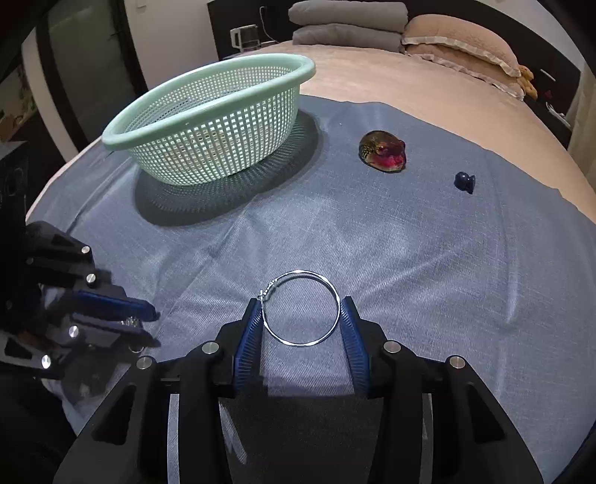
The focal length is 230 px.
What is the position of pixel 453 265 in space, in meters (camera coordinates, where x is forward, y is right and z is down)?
(0.125, 0.103, 0.012)

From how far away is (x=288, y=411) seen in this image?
90 millimetres

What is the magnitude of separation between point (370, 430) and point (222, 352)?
3.18 inches

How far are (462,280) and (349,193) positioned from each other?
0.103 metres

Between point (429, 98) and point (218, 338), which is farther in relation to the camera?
point (429, 98)

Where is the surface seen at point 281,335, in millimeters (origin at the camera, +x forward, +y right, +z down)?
(115, -9, 46)

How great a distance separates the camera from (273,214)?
0.159 m

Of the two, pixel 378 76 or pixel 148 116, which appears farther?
pixel 378 76

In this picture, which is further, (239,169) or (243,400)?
(239,169)

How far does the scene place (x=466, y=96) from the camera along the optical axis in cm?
33.1

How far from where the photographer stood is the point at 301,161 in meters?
0.188

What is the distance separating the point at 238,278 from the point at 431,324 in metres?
0.117

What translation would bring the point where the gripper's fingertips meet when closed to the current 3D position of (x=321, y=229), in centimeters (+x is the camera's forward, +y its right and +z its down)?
(2.1, 1.5, -4.8)

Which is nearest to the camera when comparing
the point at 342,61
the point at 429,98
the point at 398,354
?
the point at 398,354

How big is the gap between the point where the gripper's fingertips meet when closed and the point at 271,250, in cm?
4.2

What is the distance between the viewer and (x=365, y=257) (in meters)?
0.136

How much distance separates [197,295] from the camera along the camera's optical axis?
12.9 centimetres

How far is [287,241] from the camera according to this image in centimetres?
14.7

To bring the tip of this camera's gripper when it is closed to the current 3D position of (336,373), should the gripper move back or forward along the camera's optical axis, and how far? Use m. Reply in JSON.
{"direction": "back", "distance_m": 0.029}

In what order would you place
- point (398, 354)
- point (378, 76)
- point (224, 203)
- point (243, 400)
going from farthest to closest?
point (378, 76) → point (224, 203) → point (243, 400) → point (398, 354)

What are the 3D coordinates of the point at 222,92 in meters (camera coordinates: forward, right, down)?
(0.234, -0.096, -0.200)

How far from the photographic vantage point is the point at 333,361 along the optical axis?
0.342 feet

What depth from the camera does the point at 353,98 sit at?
0.879 feet

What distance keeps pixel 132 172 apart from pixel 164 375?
0.842 ft

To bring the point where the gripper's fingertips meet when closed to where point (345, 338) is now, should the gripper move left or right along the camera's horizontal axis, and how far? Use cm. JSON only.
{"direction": "right", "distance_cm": 2.2}

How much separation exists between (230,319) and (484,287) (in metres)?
0.163

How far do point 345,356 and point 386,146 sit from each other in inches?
6.54
